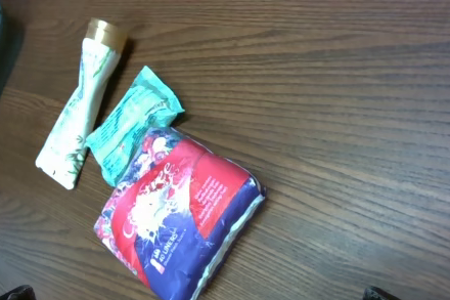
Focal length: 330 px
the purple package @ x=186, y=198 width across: 12 cm.
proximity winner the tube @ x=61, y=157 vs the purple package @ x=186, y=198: The purple package.
